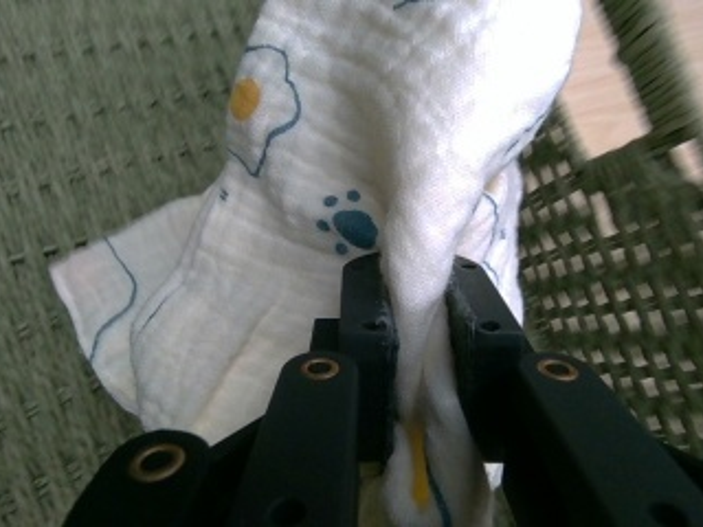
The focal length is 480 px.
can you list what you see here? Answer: there's a black gripper, a white printed cloth, a green woven surface and a bit of light wood-look floor.
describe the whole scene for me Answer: a black two-jawed gripper is pinching a thin white cloth printed with a blue paw print, blue outlines and yellow spots. part of the cloth is bunched up between the jaws and the rest spreads out over a green woven surface. a bit of light floor shows at the upper right.
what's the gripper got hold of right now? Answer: it's pinching a white cloth with a blue and yellow print on it.
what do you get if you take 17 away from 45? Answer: 45 minus 17 is 28.
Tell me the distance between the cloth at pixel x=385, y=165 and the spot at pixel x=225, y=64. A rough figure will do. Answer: Around 146 mm.
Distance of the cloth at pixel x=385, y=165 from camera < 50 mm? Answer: No.
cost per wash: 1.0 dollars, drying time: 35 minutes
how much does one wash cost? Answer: 1.0 dollars
